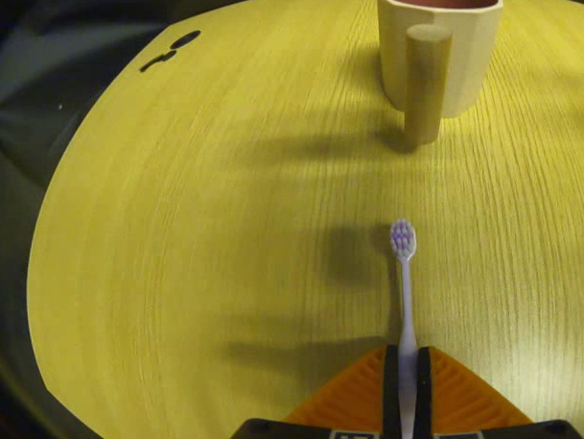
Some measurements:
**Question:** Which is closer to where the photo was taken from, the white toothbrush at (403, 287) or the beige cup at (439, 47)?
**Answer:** the beige cup

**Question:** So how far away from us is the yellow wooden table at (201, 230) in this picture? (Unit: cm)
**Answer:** 21.6 cm

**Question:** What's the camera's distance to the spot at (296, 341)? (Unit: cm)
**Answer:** 16.4 cm

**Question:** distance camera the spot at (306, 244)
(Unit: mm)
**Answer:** 185 mm

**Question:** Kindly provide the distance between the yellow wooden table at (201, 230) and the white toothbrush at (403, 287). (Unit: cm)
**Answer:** 14.3 cm

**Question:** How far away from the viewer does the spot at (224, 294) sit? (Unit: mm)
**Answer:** 190 mm

